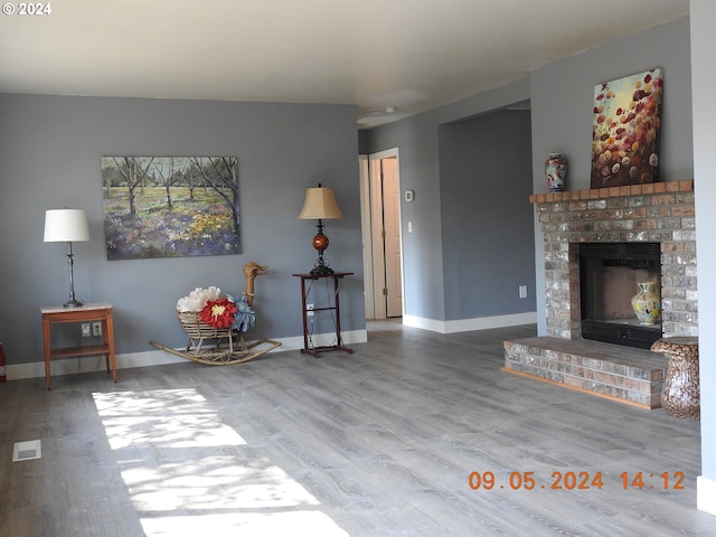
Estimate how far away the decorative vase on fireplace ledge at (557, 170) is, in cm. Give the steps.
Endpoints: (555, 153), (555, 191)
Real size ≈ 29.3 cm
Size in pixels = 191 − 153 = 38 px
Focal length ≈ 730 px
Distance = focal length × real size / size in pixels = 730 × 29.3 / 38 = 562.9 cm
